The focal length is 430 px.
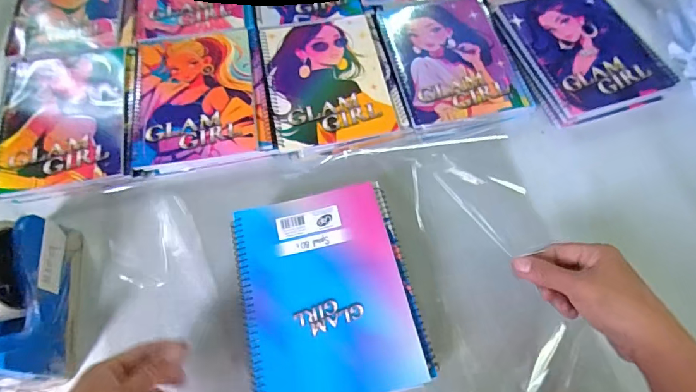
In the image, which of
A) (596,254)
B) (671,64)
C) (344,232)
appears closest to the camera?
(596,254)

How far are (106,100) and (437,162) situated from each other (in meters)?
0.422

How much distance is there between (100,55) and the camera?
56.6 cm

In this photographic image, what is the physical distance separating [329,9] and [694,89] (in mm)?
478

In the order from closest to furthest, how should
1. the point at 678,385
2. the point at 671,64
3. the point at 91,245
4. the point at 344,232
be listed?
the point at 678,385, the point at 344,232, the point at 91,245, the point at 671,64

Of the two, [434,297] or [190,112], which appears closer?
[434,297]

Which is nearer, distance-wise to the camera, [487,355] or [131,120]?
[487,355]

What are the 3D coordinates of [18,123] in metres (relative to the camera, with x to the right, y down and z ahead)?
(-0.399, -0.087, 0.512)

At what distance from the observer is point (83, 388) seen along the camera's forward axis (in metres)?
0.312

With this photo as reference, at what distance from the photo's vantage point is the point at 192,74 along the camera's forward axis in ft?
1.822

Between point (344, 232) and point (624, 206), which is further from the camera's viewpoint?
point (624, 206)

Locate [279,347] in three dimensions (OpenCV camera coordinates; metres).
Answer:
(-0.061, 0.134, 0.379)

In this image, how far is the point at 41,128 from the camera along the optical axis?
0.513 m

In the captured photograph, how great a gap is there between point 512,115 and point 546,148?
5.8 centimetres

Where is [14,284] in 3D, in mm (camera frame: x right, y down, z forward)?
(-311, 82, 395)

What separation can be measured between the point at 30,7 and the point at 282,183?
45.2cm

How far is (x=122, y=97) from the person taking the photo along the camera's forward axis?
544mm

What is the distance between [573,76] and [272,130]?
38.2 centimetres

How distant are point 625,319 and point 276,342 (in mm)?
274

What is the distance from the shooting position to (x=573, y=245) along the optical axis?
1.207 feet

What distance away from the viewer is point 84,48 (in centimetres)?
56.7

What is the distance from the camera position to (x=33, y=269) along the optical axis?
0.405m

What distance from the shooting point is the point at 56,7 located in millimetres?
599
